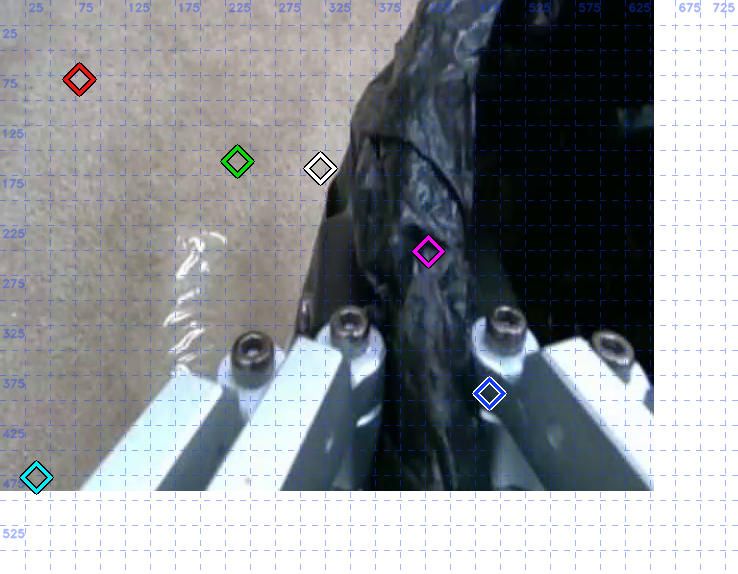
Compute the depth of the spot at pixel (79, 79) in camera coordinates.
That's 43.8 cm.
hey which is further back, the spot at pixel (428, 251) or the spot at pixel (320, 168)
The spot at pixel (320, 168).
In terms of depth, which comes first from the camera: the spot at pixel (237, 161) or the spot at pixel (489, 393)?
The spot at pixel (489, 393) is closer to the camera.
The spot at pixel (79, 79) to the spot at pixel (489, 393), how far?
roughly 44.6 cm
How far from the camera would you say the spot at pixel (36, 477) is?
That's 33.3 cm.
